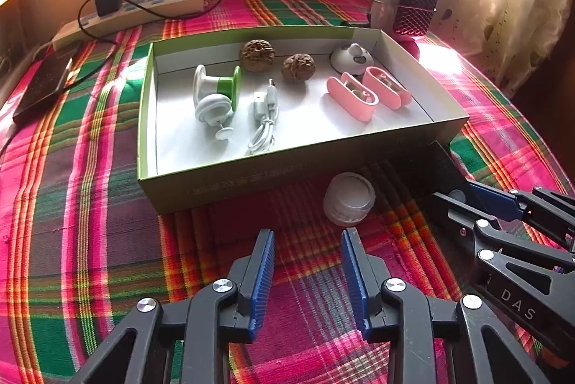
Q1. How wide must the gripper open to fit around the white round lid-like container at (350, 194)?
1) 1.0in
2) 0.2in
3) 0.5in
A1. 1

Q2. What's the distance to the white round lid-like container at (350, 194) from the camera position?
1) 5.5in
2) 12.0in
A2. 1

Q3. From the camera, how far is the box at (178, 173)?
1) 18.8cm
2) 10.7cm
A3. 2

